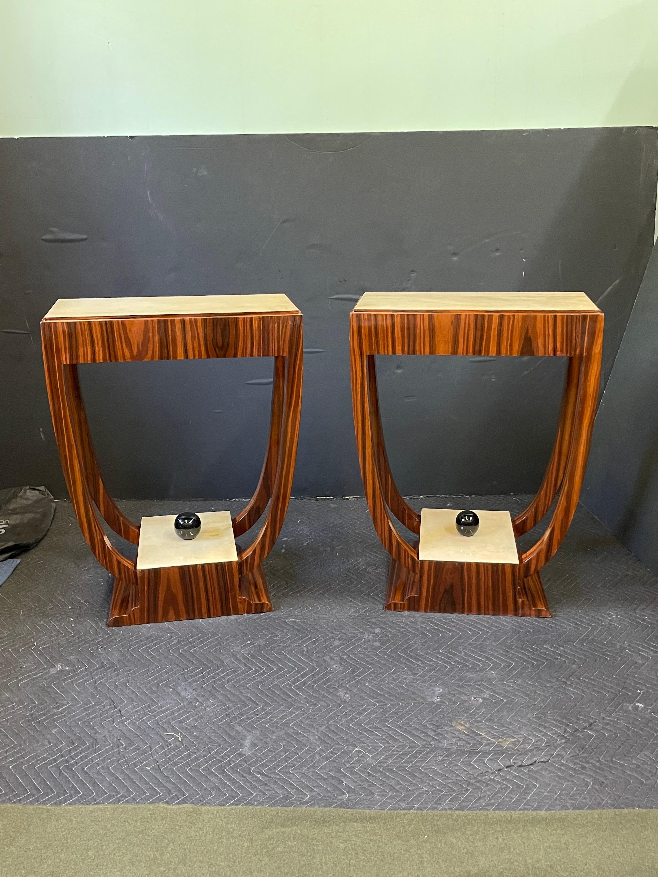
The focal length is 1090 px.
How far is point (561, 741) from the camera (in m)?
2.280
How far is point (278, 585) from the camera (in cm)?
286.7
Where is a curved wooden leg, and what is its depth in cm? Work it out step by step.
Pixel: (283, 458)
Edges: (252, 572), (299, 319)
Apparent size = sqrt((299 - 252)^2 + (572 - 319)^2) = 257 px
Physical size: about 63.2 cm
Depth = focal length * physical size / apparent size = 1090 * 63.2 / 257 = 268.0 cm
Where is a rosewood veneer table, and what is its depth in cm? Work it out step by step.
Pixel: (160, 550)
Edges: (162, 297), (191, 616)
Apparent size = sqrt((191 - 162)^2 + (616 - 297)^2) = 320 px
Physical size: about 77.9 cm
Depth = focal length * physical size / apparent size = 1090 * 77.9 / 320 = 265.3 cm
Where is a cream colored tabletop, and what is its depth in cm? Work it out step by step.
Pixel: (170, 306)
Edges: (44, 317), (291, 303)
Apparent size = sqrt((291 - 44)^2 + (317 - 303)^2) = 247 px
Physical size: about 59.5 cm
Depth = focal length * physical size / apparent size = 1090 * 59.5 / 247 = 262.6 cm
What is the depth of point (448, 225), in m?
3.146
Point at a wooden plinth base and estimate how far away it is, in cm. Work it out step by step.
Pixel: (188, 594)
Edges: (111, 603), (267, 587)
Apparent size = sqrt((267 - 111)^2 + (603 - 587)^2) = 157 px
Physical size: about 39.0 cm
Depth = focal length * physical size / apparent size = 1090 * 39.0 / 157 = 270.8 cm
